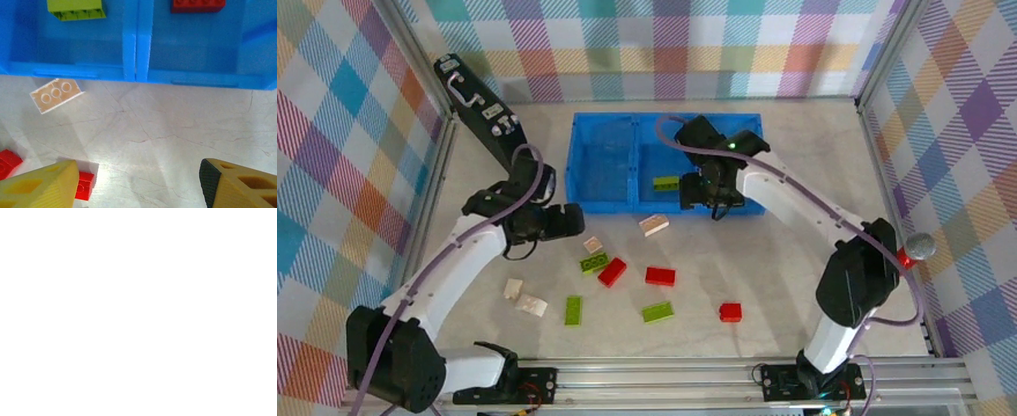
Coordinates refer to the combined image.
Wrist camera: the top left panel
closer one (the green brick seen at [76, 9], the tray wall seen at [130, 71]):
the tray wall
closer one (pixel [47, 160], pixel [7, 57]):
pixel [7, 57]
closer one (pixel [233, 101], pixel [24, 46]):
pixel [24, 46]
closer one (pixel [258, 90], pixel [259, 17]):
pixel [259, 17]
